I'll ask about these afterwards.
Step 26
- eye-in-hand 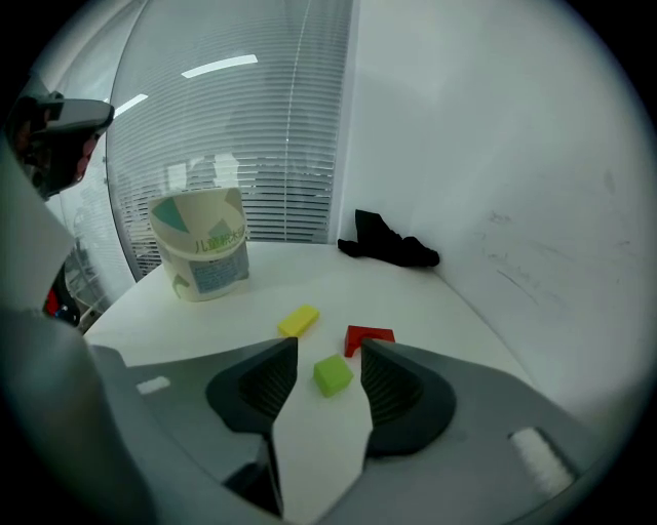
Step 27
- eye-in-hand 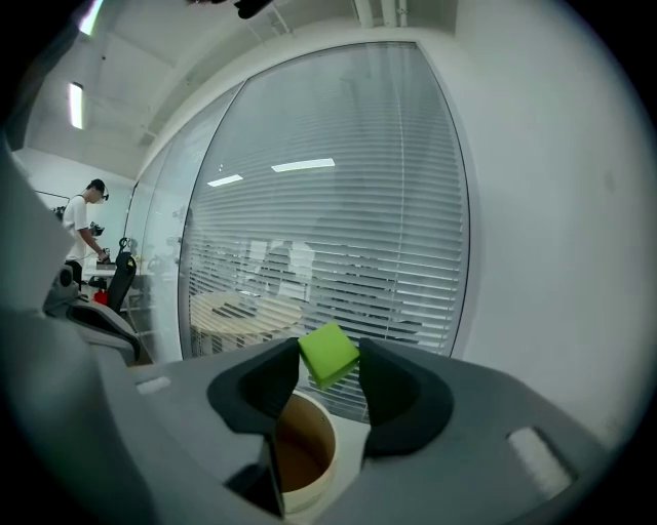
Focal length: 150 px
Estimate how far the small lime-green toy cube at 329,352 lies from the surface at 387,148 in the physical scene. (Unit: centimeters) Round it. roughly 54 centimetres
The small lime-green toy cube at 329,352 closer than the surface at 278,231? yes
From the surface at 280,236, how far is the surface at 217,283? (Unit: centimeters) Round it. roughly 34 centimetres
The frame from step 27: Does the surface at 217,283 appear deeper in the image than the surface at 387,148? yes
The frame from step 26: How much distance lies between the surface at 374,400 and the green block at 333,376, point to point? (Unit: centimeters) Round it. roughly 7 centimetres
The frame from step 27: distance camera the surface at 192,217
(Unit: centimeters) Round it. roughly 61 centimetres
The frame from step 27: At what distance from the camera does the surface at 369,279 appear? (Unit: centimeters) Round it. roughly 38 centimetres
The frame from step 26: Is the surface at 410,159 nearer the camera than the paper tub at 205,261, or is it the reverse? the paper tub at 205,261
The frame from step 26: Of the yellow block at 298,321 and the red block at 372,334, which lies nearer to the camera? the red block
